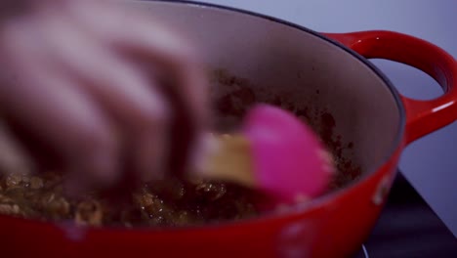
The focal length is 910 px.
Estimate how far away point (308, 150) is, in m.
0.572
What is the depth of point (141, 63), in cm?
58.9
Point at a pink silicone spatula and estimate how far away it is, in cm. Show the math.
Position in the image: (273, 156)
Edge pixels: (218, 143), (333, 170)
Size in the image = sqrt((333 - 218)^2 + (170 - 143)^2) = 118 px
True size ≈ 7.5 cm
Distance = focal length * true size / size in the image = 910 * 7.5 / 118 = 57.8 cm
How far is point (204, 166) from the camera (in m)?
0.613
